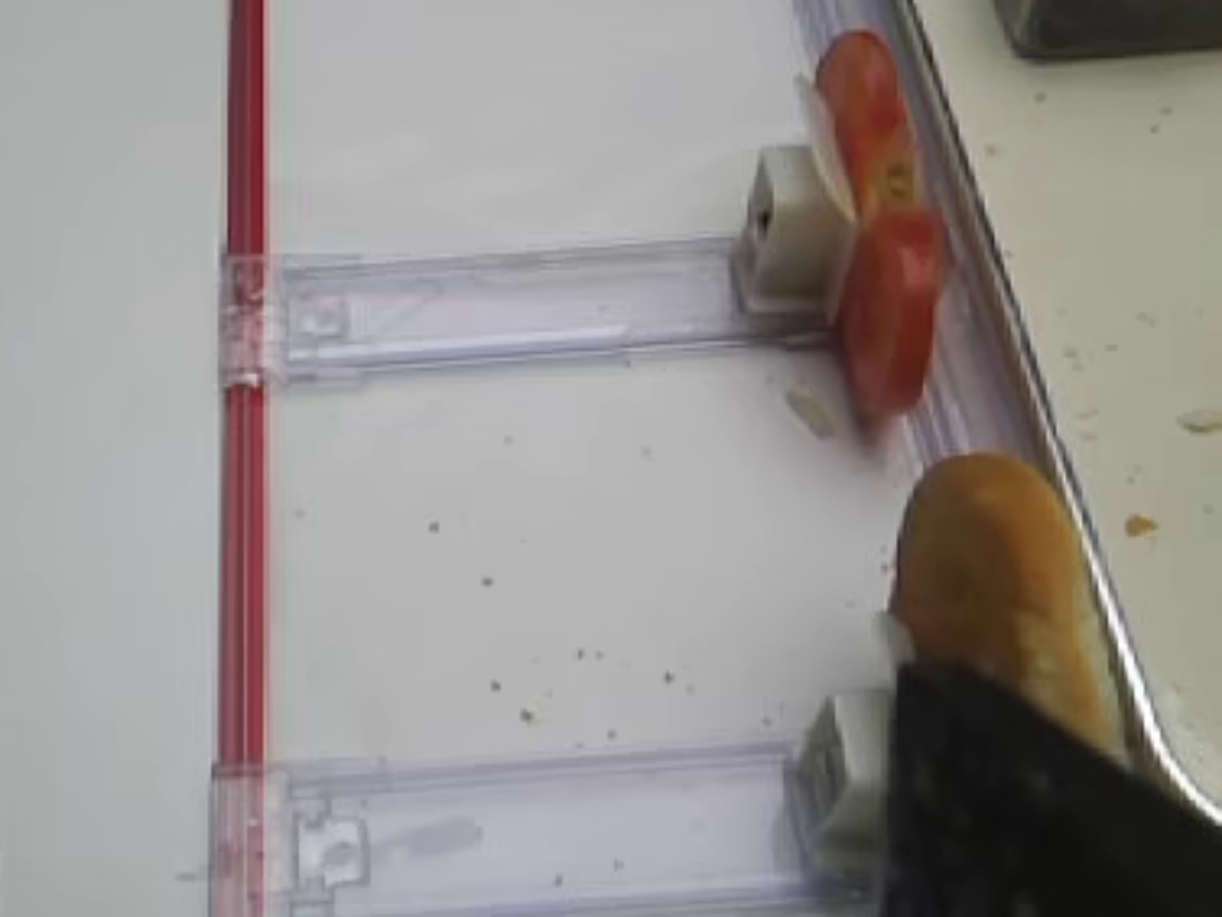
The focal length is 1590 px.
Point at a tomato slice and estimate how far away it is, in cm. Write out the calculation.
Location: (895, 268)
Edge pixels: (872, 421), (901, 208)
Size in pixels = √((901 - 872)² + (421 - 208)²) = 215 px
Real size ≈ 4.8 cm
Depth = focal length × real size / size in pixels = 1590 × 4.8 / 215 = 35.5 cm
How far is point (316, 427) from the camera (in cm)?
39.0
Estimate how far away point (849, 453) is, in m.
0.381
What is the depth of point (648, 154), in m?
0.436
